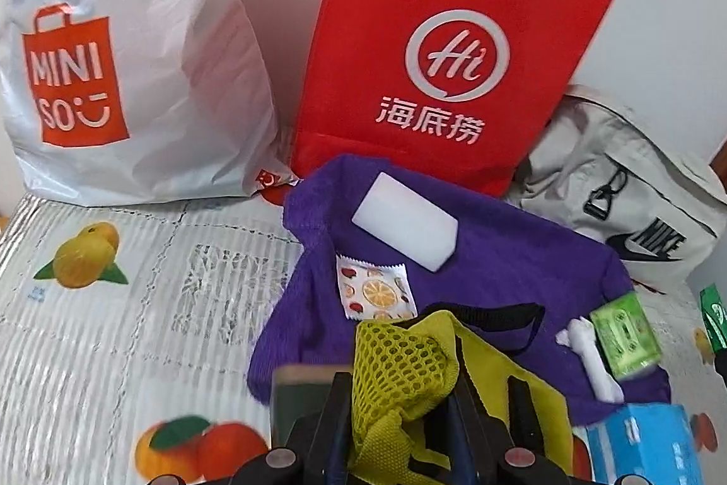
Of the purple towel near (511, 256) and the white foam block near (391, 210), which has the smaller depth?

white foam block

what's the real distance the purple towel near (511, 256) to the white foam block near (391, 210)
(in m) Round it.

0.15

